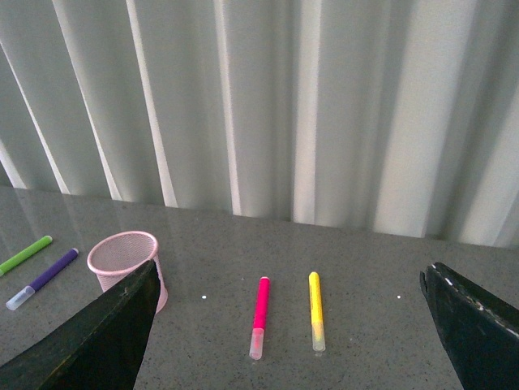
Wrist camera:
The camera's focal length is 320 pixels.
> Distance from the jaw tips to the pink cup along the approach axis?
29.9 centimeters
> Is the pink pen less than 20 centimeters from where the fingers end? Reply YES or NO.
NO
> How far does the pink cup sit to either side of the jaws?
Left by 20.9 centimeters
